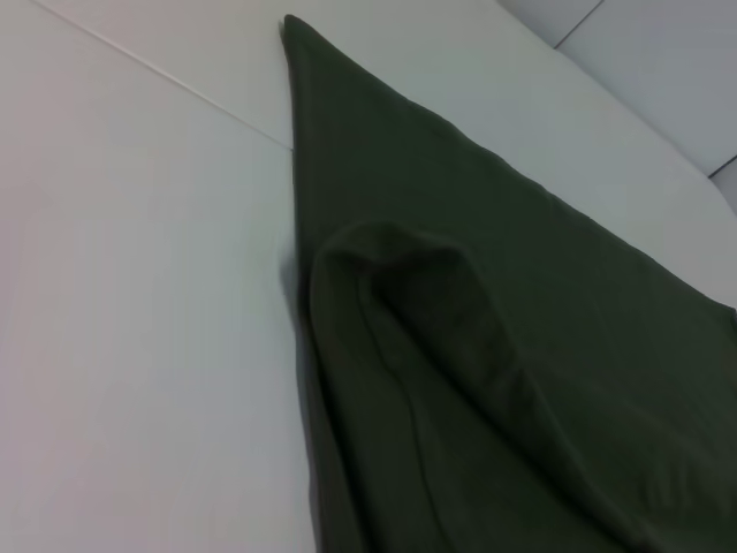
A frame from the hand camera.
depth of pixel <37, 381> (cm) = 18.7
lens-to-pixel <30, 245> distance (cm) = 21.2
measured depth of pixel <624, 113> (cm) = 97.2
camera-to-pixel <590, 63> distance (cm) = 95.4
farther item, pixel <386, 161> vs pixel <32, 157> = pixel <386, 161>
distance camera to pixel <476, 173> (cm) = 47.4
pixel <624, 113> distance from pixel <590, 63> (cm) = 8.4
